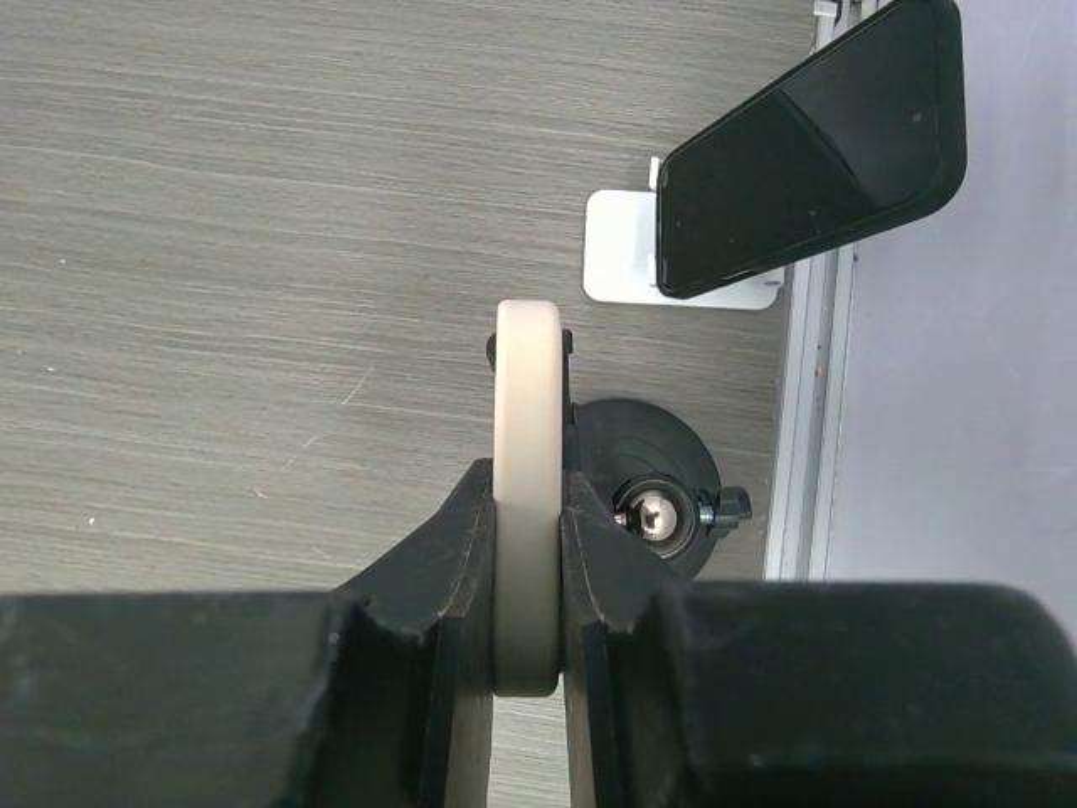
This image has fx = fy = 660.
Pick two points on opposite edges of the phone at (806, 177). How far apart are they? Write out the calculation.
Physical size ≈ 14.9 cm
Edges: (658, 277), (962, 74)
Size in the image = √((962 − 658)² + (277 − 74)²) = 366 px
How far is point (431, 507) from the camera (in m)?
0.368
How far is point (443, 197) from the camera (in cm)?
38.9
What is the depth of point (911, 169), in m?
0.208
